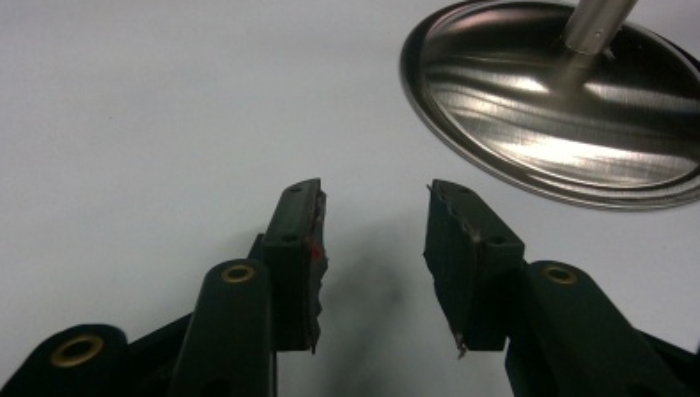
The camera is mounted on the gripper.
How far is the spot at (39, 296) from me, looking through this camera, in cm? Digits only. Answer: 11.3
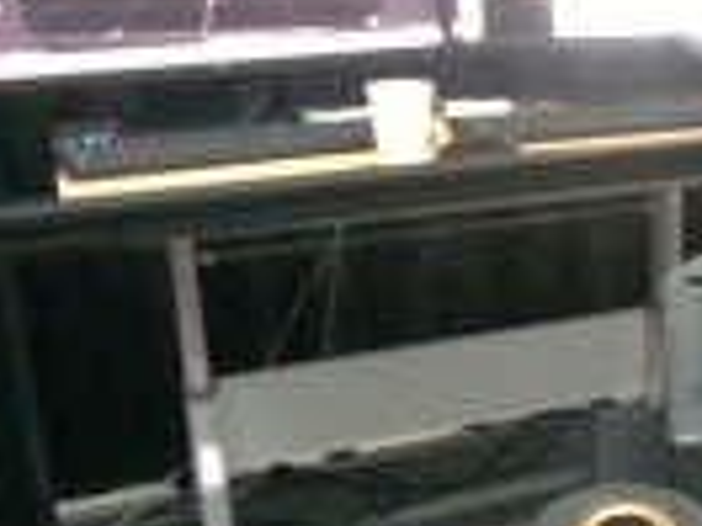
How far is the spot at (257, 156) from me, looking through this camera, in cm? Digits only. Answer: 144.7
